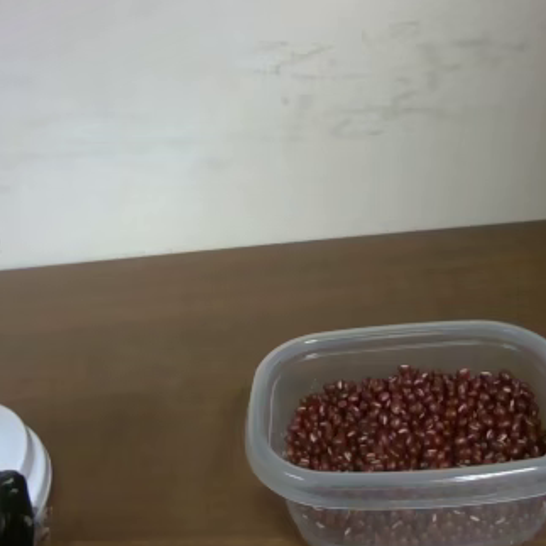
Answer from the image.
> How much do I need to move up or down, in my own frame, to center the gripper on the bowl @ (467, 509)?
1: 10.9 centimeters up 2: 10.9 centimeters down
2: 10.9 centimeters down
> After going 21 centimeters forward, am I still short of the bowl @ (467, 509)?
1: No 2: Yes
1: No
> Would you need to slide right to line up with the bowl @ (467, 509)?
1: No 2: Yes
2: Yes
